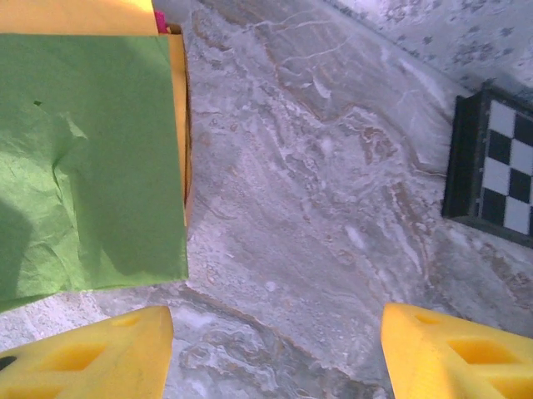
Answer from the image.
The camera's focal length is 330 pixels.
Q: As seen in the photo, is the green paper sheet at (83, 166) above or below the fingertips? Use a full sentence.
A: In the photo, the green paper sheet at (83, 166) is above the fingertips.
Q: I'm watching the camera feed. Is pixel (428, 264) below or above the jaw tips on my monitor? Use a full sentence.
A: In the shot, pixel (428, 264) is above the jaw tips.
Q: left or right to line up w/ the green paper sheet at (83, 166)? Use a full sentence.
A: In this image, the green paper sheet at (83, 166) sits on the gripper's left.
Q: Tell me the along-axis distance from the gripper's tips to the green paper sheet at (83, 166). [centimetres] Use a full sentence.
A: To be level with the green paper sheet at (83, 166), the gripper must still advance 14.5 cm.
